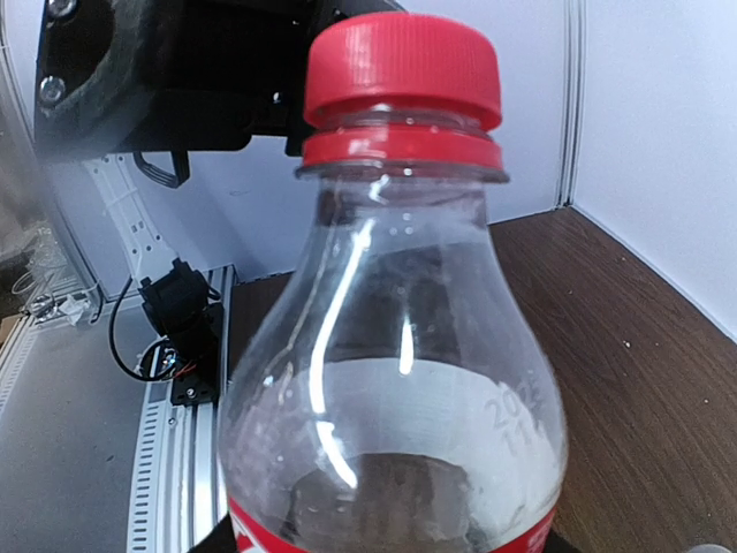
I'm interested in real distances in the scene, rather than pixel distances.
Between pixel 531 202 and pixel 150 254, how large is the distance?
733 mm

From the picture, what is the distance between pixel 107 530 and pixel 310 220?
583mm

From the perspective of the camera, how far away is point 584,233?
0.67 m

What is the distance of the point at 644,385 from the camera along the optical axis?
39.1 centimetres

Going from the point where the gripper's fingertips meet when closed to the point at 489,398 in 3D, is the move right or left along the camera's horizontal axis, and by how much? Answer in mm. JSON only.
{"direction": "right", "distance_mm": 17}

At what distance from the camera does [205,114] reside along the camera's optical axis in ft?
0.35

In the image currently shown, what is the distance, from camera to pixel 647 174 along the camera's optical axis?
552 millimetres

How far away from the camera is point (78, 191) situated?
1.757 feet

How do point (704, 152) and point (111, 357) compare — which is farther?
point (111, 357)

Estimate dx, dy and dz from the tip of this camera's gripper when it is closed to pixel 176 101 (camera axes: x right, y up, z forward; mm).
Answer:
(-59, 104, 3)

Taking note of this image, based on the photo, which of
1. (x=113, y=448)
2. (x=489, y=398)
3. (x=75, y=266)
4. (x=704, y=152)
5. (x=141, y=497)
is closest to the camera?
(x=489, y=398)

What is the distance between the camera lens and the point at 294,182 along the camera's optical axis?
2.132 ft

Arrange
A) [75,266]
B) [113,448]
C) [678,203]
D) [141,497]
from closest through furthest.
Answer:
[141,497], [113,448], [678,203], [75,266]

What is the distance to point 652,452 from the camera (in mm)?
320

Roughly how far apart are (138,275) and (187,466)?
229 mm

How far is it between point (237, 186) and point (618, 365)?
0.64 m

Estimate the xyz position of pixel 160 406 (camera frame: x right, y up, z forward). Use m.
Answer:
(-0.285, -0.176, 0.449)

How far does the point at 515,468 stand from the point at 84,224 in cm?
75.8

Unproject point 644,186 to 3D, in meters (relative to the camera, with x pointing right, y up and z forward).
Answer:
(0.479, 0.156, 0.567)

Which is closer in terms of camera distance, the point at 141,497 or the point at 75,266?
the point at 141,497

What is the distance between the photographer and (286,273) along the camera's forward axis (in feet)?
2.22

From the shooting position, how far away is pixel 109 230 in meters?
0.59

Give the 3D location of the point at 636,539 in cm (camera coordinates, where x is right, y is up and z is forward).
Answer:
(24.9, -25.3, 25.3)

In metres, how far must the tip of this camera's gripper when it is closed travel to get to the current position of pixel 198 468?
0.38

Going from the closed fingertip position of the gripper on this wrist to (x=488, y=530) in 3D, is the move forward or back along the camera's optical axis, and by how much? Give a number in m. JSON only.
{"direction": "back", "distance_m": 0.042}

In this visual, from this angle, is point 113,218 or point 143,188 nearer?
point 113,218
